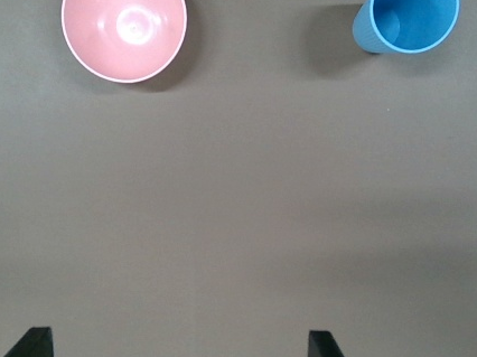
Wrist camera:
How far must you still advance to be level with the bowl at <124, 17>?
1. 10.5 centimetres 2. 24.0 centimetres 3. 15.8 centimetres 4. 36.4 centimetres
4
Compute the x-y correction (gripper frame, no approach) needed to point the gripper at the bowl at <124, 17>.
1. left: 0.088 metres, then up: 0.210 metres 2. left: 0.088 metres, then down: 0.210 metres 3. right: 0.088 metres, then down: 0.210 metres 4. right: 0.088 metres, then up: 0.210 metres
1
